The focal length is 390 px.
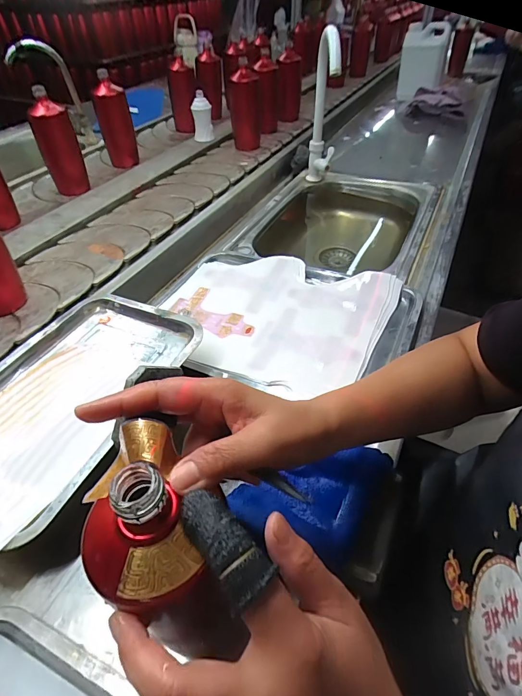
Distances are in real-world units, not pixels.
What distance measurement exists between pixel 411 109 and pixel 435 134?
0.547 ft

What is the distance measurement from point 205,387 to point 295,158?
97.4cm

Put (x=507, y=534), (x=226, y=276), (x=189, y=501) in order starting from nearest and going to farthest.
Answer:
(x=189, y=501), (x=507, y=534), (x=226, y=276)

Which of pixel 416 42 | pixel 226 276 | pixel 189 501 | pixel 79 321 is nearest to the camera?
pixel 189 501

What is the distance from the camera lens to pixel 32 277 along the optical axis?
0.681 meters

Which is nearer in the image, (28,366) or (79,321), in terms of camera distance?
(28,366)

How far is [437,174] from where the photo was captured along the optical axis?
1005 mm

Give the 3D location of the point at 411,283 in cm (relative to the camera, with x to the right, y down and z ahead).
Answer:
(24.6, -10.6, 63.0)

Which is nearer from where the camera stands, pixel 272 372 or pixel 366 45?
pixel 272 372

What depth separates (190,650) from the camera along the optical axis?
192 mm

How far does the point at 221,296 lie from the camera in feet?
2.074

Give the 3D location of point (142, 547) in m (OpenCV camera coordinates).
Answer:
(-0.059, 0.100, 0.192)

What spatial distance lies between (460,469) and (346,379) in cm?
16.4

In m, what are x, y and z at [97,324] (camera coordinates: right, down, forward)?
(-0.227, -0.033, 0.536)

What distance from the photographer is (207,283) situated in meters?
0.657

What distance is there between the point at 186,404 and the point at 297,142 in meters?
1.050

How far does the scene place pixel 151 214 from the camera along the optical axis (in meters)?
0.845

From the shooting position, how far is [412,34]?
139.6 centimetres

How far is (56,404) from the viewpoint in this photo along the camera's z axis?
441mm

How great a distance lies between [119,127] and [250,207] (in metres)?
0.421

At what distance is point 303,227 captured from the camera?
42.02 inches

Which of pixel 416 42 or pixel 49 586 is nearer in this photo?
pixel 49 586

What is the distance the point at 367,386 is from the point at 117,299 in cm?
38.2
